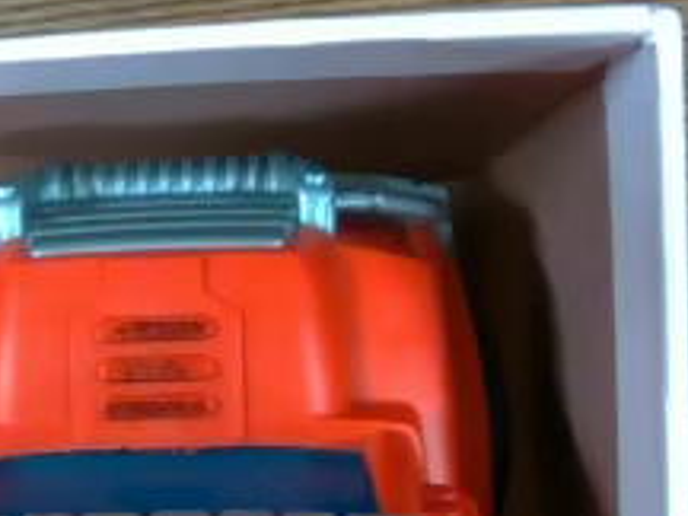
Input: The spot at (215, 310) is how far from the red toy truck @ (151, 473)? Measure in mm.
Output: 16 mm
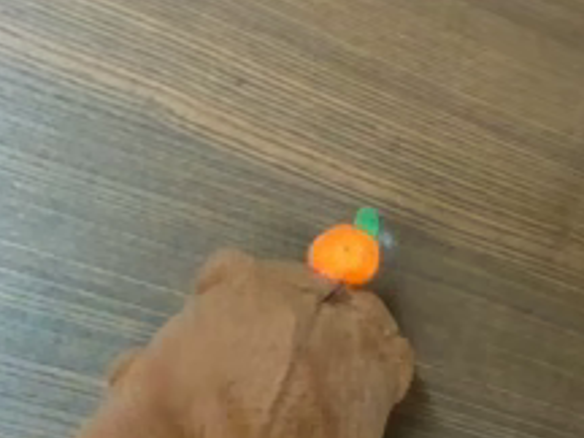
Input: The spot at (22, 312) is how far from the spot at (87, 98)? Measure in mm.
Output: 78 mm
